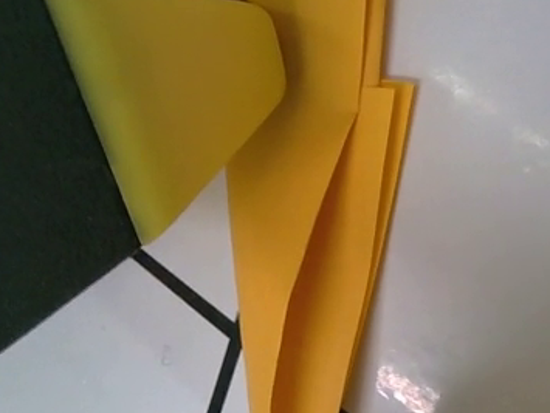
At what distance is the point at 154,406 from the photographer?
5.84 inches

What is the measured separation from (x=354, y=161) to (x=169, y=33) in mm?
36

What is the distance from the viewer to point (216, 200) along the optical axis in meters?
0.131

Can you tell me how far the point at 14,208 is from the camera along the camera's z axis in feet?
0.265

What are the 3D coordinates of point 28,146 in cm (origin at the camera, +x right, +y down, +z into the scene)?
(-3.0, -0.7, 7.9)

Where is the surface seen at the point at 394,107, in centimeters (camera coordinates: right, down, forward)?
(1.9, -1.6, 9.9)

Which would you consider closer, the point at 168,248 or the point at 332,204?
the point at 332,204

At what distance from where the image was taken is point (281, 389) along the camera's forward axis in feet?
0.379

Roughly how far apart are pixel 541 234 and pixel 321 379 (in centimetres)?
4.8

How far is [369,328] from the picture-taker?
0.345 ft

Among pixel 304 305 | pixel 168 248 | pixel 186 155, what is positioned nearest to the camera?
pixel 186 155

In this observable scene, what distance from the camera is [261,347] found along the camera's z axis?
0.119 metres

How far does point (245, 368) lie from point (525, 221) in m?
0.065

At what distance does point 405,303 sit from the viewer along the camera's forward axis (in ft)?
0.329

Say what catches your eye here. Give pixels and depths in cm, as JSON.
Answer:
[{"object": "paper plane", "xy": [313, 246], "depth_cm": 10.9}]

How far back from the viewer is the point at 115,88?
0.079 metres

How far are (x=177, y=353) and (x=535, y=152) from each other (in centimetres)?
9.2
